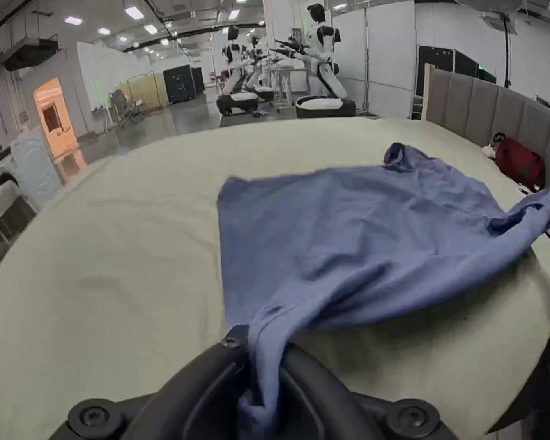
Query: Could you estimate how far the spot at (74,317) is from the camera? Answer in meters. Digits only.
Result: 0.216
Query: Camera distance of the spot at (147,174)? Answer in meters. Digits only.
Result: 0.601
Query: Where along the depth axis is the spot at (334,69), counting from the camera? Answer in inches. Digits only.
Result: 87.0
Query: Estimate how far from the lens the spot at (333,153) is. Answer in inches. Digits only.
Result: 24.4
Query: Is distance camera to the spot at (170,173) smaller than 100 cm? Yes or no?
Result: Yes.
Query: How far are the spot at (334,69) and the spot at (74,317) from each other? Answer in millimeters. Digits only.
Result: 2970
